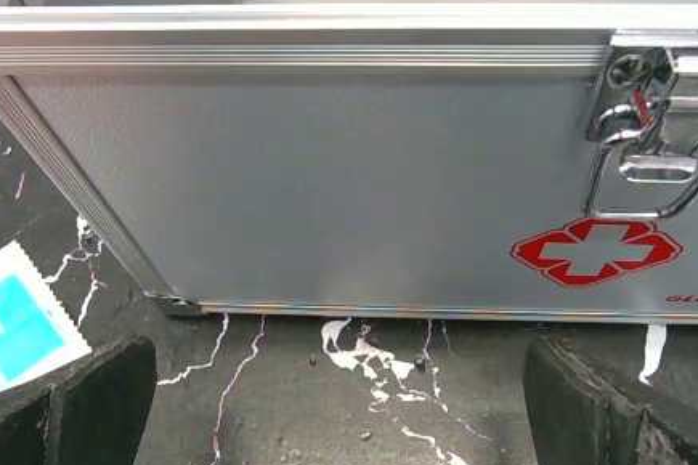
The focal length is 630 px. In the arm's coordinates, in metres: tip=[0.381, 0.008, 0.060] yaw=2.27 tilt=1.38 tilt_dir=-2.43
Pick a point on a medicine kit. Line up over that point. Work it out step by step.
Medicine kit: at (337, 188)
Where the gripper would land: (350, 406)
Gap right in the image ≈ 0.002 m
Gap up in the image ≈ 0.024 m
Image right, in the arm's axes = (cos(yaw), sin(yaw)) = (cos(2.27), sin(2.27)) = (-0.644, 0.765)
Image up, in the arm's axes = (-sin(yaw), cos(yaw)) = (-0.765, -0.644)
Move = gap right * image right + gap up * image up = 0.002 * (-0.644, 0.765) + 0.024 * (-0.765, -0.644) = (-0.020, -0.014) m
New position = tip + move = (0.381, 0.008) + (-0.020, -0.014) = (0.361, -0.006) m
Distance to move = sqrt((-0.020)^2 + (-0.014)^2) = 0.024 m
Lined up already (within 0.02 m)? 0.024 >= 0.02, so no
